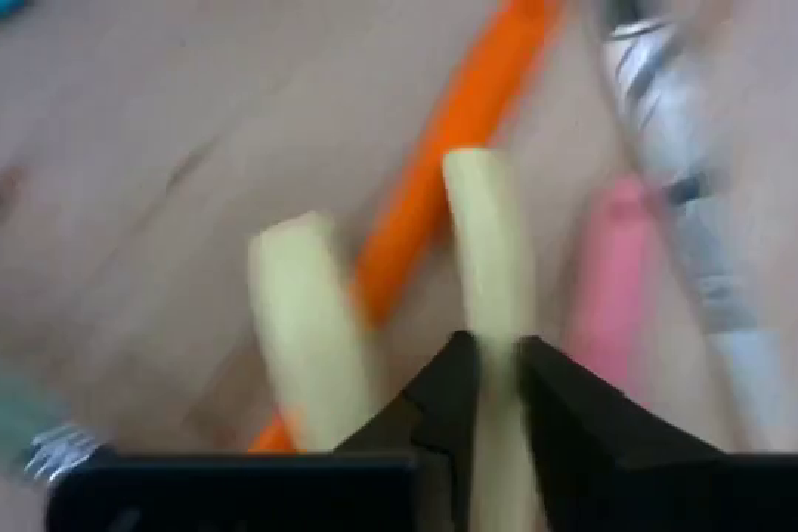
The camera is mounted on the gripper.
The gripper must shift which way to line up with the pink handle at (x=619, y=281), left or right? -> right
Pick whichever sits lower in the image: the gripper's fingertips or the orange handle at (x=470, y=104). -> the gripper's fingertips
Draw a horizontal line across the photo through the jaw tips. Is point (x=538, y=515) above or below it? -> below
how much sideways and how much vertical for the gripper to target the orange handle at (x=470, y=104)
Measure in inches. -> left 0.2 inches, then up 2.1 inches
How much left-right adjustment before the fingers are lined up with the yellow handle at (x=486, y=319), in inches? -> left 0.1 inches
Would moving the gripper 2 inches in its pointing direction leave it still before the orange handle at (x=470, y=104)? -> no
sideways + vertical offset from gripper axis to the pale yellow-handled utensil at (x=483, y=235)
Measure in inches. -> left 0.1 inches, then up 1.0 inches
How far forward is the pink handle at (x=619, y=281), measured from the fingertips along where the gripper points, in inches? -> around 0.7 inches
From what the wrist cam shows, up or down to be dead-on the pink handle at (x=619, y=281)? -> up
